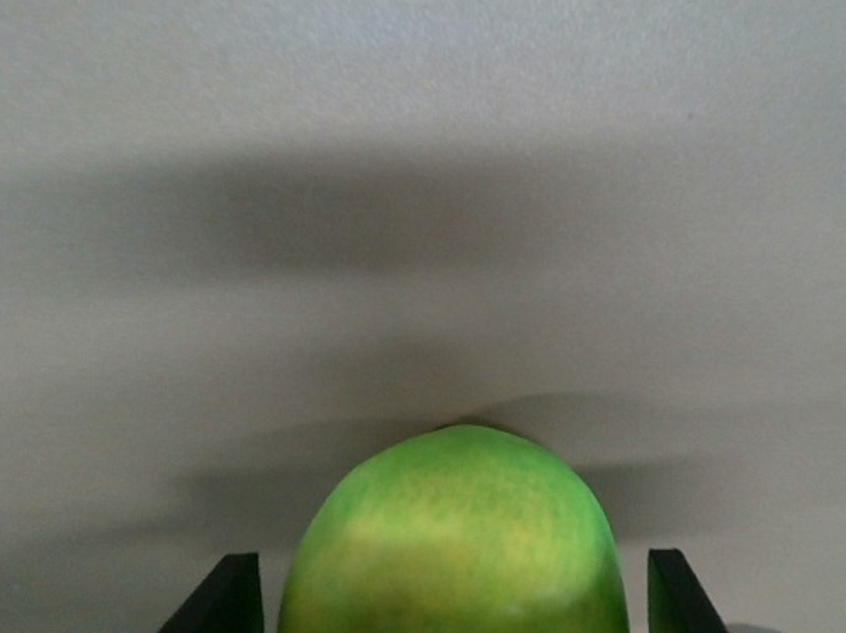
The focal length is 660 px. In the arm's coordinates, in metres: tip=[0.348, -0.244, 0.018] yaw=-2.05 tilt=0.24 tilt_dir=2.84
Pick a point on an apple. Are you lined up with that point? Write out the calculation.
Apple: at (454, 598)
Going straight down, the gripper lands at: (455, 564)
Offset right in the image ≈ 0.001 m
Offset up in the image ≈ 0.018 m (as if seen from straight overhead; perspective puts the point's pixel below the landing spot)
Image right, in the arm's axes = (cos(yaw), sin(yaw)) = (cos(-2.05), sin(-2.05)) = (-0.461, -0.887)
Image up, in the arm's axes = (-sin(yaw), cos(yaw)) = (0.887, -0.461)
Move = offset right · image right + offset up · image up = 0.001 · (-0.461, -0.887) + 0.018 · (0.887, -0.461) = (0.016, -0.009) m
New position = tip + move = (0.348, -0.244) + (0.016, -0.009) = (0.364, -0.253) m
Distance to move = √(0.016² + (-0.009)²) = 0.018 m
Lined up (within 0.02 m)? 0.018 < 0.02, so yes
